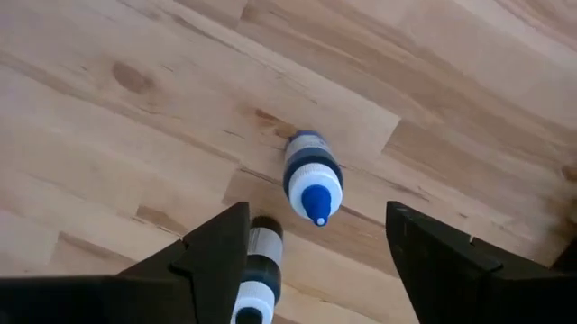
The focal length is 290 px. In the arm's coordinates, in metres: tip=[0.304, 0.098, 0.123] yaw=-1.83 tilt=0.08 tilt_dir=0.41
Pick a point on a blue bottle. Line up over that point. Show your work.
Blue bottle: at (313, 175)
Spot straight below the gripper: (318, 176)
Gap right in the picture ≈ -0.003 m
Gap up in the picture ≈ 0.000 m
Picture right, in the arm's axes = (cos(yaw), sin(yaw)) = (cos(-1.83), sin(-1.83)) = (-0.256, -0.967)
Picture up, in the arm's axes = (-sin(yaw), cos(yaw)) = (0.967, -0.256)
Move = gap right × picture right + gap up × picture up = -0.003 × (-0.256, -0.967) + 0.000 × (0.967, -0.256) = (0.001, 0.003) m
Target = tip + move = (0.304, 0.098) + (0.001, 0.003) = (0.305, 0.101) m
Distance to move = √(0.001² + 0.003²) = 0.003 m
Lined up already (within 0.02 m)? 0.003 < 0.02, so yes
